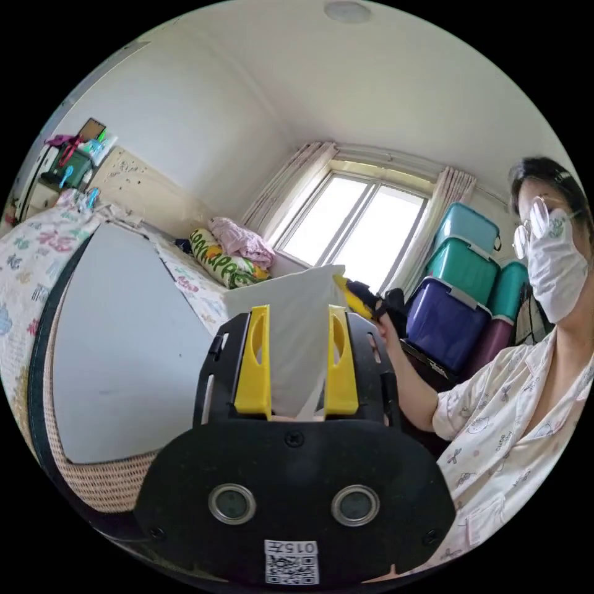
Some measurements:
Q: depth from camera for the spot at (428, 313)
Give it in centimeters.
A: Around 76.6 cm.
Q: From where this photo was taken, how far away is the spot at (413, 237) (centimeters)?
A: Around 165.7 cm.
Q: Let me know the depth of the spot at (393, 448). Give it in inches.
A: Around 1.6 in.
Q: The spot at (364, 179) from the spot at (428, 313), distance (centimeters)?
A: Around 233.6 cm.
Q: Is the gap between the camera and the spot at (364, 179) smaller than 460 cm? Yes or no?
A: Yes.
